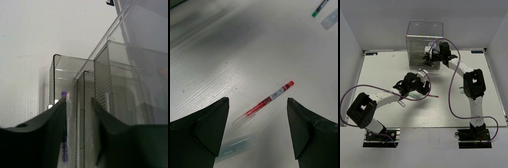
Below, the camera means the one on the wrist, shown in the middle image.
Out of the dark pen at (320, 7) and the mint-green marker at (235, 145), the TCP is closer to the mint-green marker.
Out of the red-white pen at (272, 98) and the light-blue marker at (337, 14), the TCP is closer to the red-white pen.
